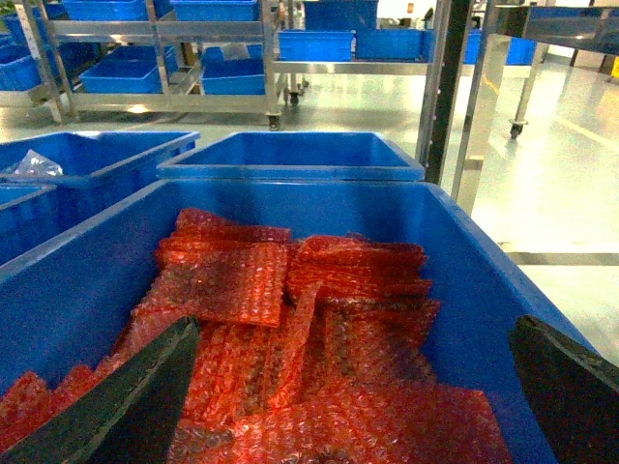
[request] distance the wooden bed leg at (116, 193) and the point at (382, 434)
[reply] No wooden bed leg in view, so I can't say.
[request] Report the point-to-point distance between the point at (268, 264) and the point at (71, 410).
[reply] 13.2 inches
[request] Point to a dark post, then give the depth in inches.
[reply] (440, 87), 27.2 inches
